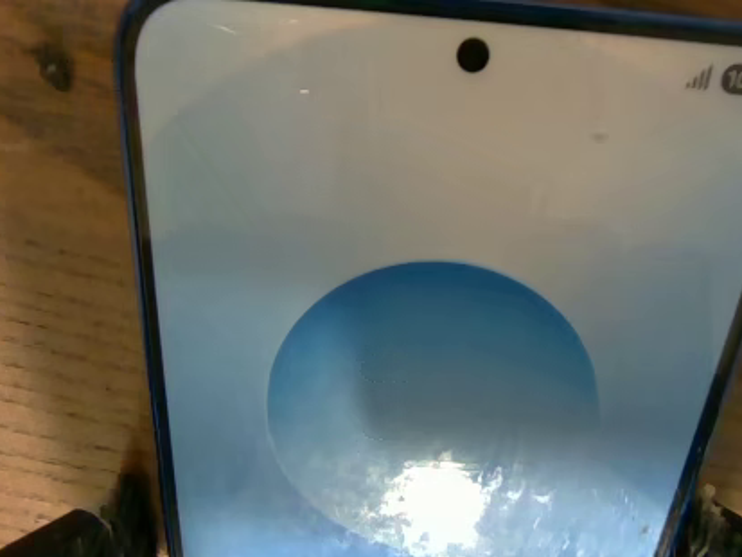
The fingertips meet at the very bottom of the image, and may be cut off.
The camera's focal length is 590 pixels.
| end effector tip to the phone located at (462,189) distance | 5.7 centimeters |
